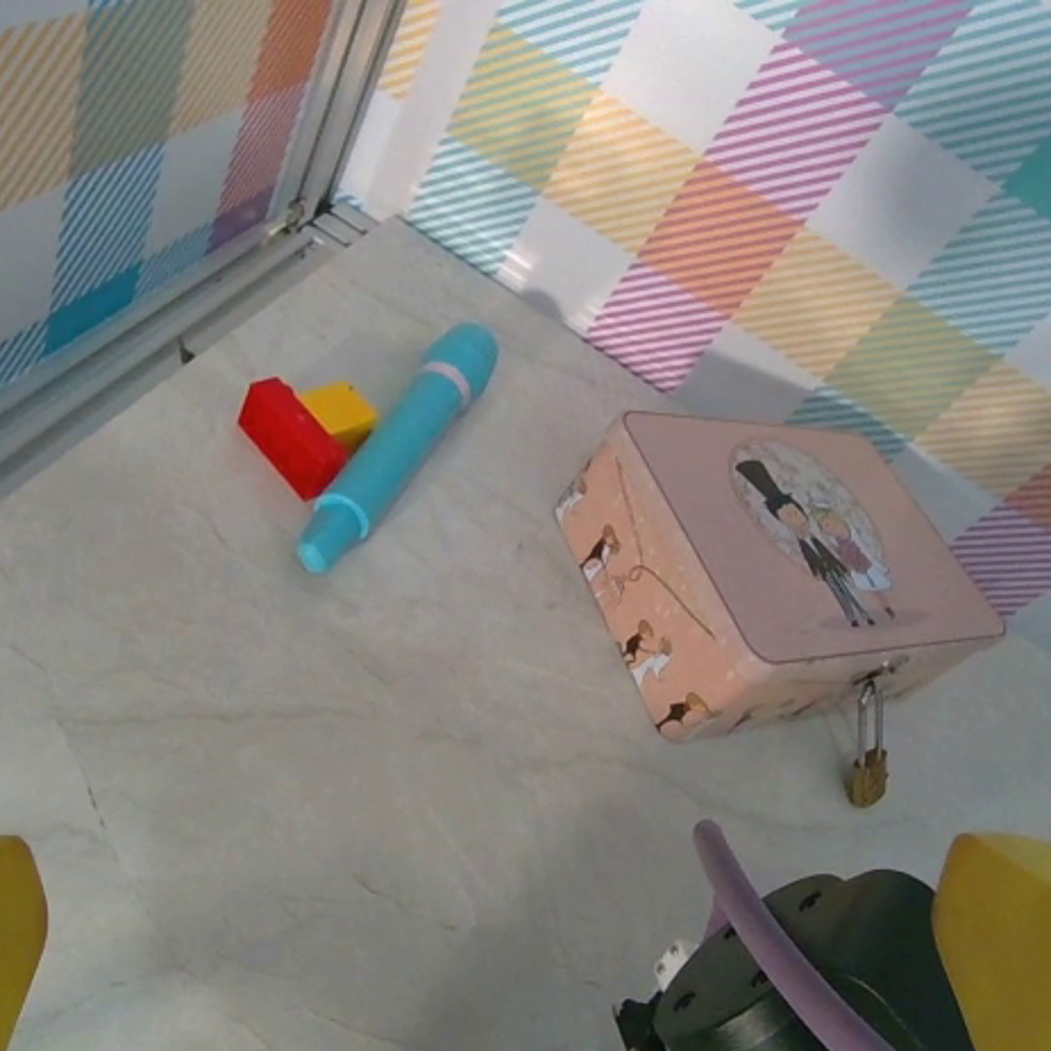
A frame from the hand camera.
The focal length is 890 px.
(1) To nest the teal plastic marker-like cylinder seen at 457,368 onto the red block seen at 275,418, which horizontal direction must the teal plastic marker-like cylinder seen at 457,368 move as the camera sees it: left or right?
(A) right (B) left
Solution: B
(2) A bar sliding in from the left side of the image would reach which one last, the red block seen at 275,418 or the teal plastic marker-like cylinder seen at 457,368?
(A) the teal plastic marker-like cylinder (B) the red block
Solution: A
